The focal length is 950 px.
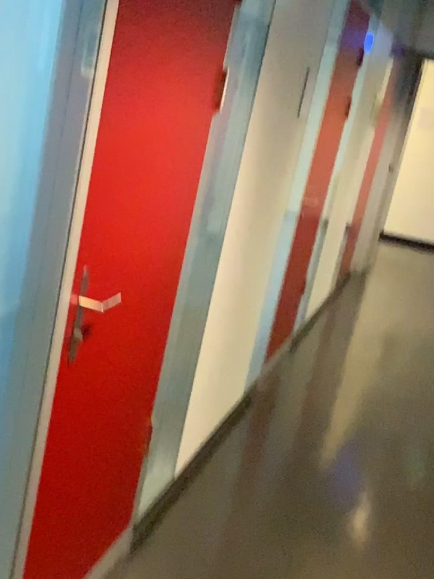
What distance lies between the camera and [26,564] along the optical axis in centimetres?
233

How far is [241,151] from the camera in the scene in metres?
3.46

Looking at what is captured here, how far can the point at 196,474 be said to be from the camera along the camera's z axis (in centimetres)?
402

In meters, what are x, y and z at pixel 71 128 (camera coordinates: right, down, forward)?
(-0.30, -0.32, 1.95)

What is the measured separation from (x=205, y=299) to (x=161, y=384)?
0.38 m

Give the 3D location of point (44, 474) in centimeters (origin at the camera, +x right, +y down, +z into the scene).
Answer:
(-41, 44, 225)

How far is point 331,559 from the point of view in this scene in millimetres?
3521

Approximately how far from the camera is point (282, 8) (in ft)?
12.0

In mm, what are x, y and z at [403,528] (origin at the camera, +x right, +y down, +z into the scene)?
(769, 986, 3927)

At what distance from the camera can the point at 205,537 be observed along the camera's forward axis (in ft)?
11.4

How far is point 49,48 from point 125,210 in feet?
1.80

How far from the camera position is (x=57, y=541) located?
2.49m

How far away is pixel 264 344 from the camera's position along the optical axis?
4.94 metres

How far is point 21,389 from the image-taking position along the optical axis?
2.08 meters
